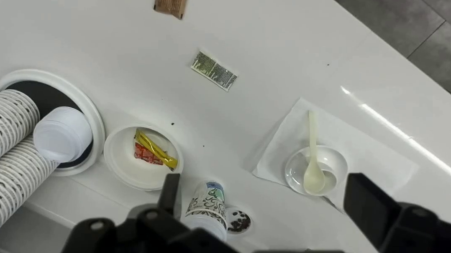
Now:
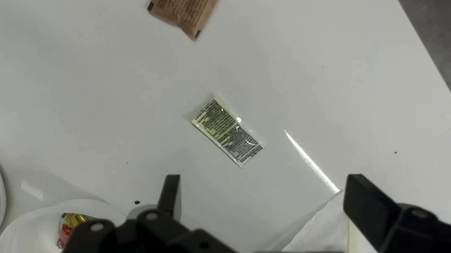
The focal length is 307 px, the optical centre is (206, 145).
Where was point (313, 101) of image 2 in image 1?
[259, 41]
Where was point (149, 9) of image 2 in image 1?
[154, 8]
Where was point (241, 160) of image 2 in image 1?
[226, 86]
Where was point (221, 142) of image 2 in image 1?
[210, 76]
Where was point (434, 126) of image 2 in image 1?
[348, 42]
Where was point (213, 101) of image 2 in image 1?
[200, 52]
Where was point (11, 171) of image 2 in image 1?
[103, 113]
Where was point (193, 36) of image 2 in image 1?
[179, 18]
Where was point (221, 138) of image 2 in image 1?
[210, 74]
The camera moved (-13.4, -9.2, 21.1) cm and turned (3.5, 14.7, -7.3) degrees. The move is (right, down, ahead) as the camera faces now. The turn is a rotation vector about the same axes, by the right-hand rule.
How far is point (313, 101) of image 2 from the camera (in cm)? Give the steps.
In image 1: (259, 41)
Lens distortion: small
Corrected for the turn = (259, 41) rotated by (-3.5, -14.7, 7.3) degrees = (191, 65)
Parallax in x = 191 - 313 = -122 px
Pixels from centre = 191 - 206 = -15 px
Depth = (focal length · move right - pixels from centre · move ahead) / parallax = (307 · (-13.4) - (-15) · 21.1) / (-122) = (-4113.8 - (-316.5)) / (-122) = -3797.3 / (-122) = 31.1 cm
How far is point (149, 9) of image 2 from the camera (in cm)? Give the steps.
In image 1: (154, 8)
Lens distortion: small
Corrected for the turn = (154, 8) rotated by (-3.5, -14.7, 7.3) degrees = (88, 10)
Parallax in x = 88 - 149 = -61 px
Pixels from centre = 88 - 206 = -118 px
Depth = (focal length · move right - pixels from centre · move ahead) / parallax = (307 · (-13.4) - (-118) · 21.1) / (-61) = (-4113.8 - (-2489.8)) / (-61) = -1624 / (-61) = 26.6 cm
